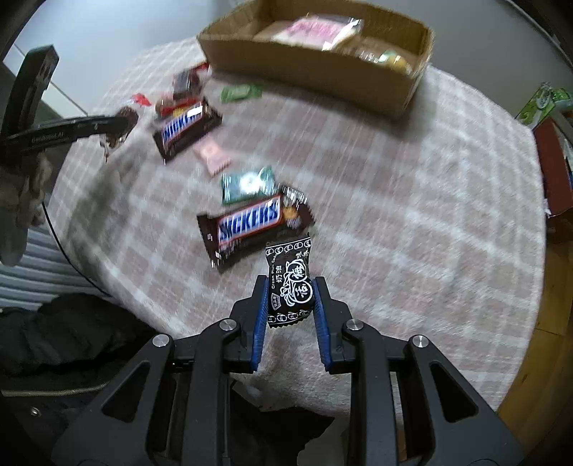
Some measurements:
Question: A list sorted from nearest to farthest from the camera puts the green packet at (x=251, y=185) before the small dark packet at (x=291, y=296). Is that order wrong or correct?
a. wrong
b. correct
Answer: a

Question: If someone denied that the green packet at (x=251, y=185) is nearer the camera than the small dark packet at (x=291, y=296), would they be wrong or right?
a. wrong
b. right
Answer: b

